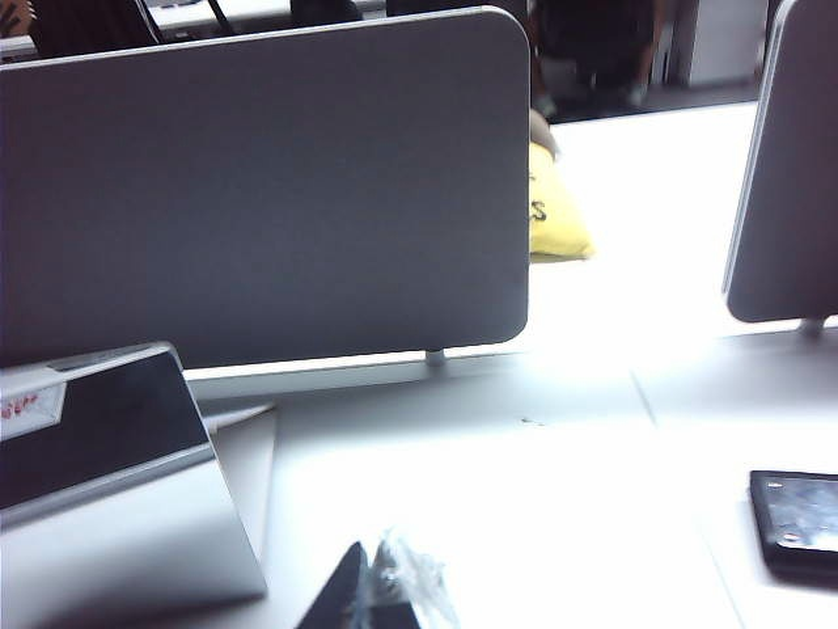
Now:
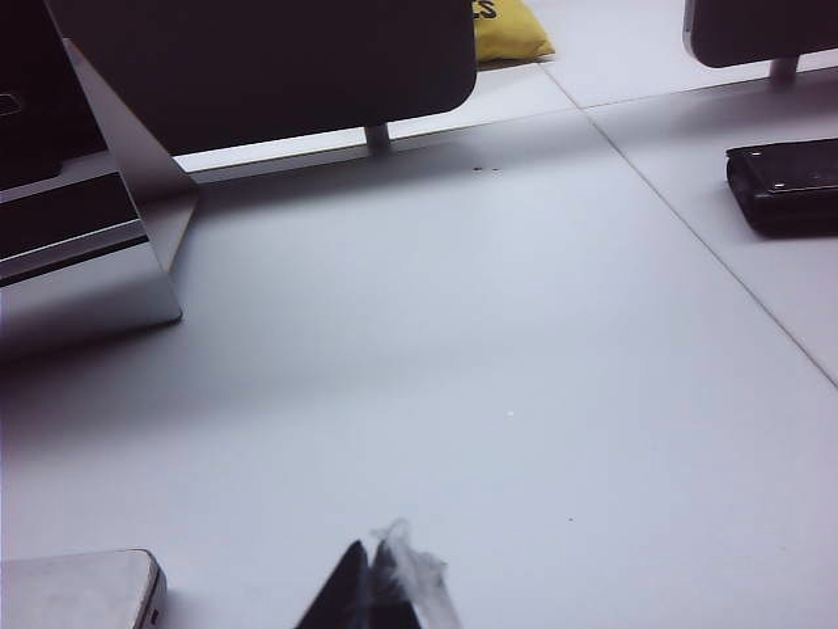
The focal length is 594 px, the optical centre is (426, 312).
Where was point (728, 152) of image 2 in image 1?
[751, 473]
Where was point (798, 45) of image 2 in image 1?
[825, 307]
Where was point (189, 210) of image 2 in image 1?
[270, 442]
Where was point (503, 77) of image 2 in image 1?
[550, 277]
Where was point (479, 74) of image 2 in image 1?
[528, 267]
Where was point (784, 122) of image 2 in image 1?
[807, 405]
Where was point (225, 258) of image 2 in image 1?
[301, 512]
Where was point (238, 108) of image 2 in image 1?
[316, 334]
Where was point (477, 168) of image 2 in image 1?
[523, 419]
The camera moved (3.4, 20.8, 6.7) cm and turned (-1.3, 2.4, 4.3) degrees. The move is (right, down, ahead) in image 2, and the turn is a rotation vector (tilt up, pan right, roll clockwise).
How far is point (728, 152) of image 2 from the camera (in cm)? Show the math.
Same point in image 1: (751, 473)
Lens distortion: small
Corrected for the turn = (751, 473) rotated by (1.3, -2.4, -4.3) degrees = (728, 432)
Parallax in y = 432 - 152 = 280 px
Pixels from centre = 432 - 312 = 120 px
Depth = (focal length * move down - pixels from centre * move ahead) / parallax = (594 * 20.8 - 120 * 6.7) / 280 = (12355.2 - 804) / 280 = 11551.2 / 280 = 41.3 cm
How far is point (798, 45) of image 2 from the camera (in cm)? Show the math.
Same point in image 1: (825, 307)
Lens distortion: small
Corrected for the turn = (825, 307) rotated by (1.3, -2.4, -4.3) degrees = (788, 266)
Parallax in y = 266 - 45 = 221 px
Pixels from centre = 266 - 312 = -46 px
Depth = (focal length * move down - pixels from centre * move ahead) / parallax = (594 * 20.8 - (-46) * 6.7) / 221 = (12355.2 - (-308.2)) / 221 = 12663.4 / 221 = 57.3 cm
